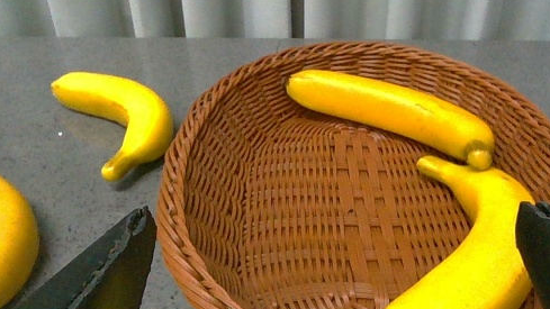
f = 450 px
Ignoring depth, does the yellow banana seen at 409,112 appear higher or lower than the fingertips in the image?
The yellow banana seen at 409,112 is higher in the image.

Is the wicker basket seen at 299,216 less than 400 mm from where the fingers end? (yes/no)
yes

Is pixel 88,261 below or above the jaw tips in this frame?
Pixel 88,261 appears below the jaw tips in the frame.

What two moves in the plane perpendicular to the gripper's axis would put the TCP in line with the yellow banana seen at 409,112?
Shift 3.7 in right and 4.5 in down.

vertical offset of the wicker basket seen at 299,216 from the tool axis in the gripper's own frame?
Go 5.9 in down.

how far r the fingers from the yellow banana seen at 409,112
Looks like 11.3 in.

